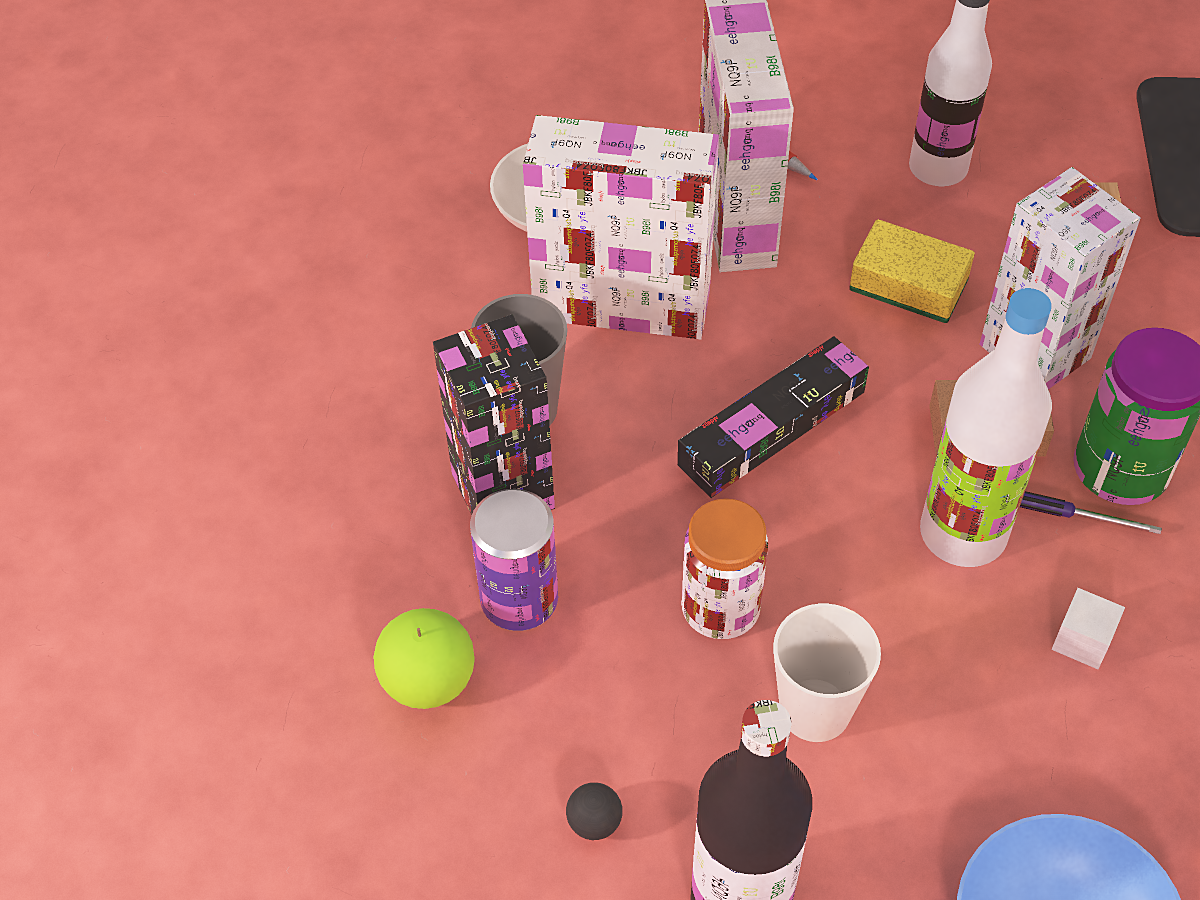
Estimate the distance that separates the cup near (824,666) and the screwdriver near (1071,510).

About 0.27 metres

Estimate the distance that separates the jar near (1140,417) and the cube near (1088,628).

About 0.18 metres

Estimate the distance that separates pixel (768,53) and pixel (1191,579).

About 0.59 metres

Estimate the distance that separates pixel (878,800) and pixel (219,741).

About 0.53 metres

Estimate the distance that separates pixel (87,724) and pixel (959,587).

About 0.73 metres

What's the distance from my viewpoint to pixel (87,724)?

About 1.39 metres

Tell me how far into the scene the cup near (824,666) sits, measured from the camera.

About 1.39 metres

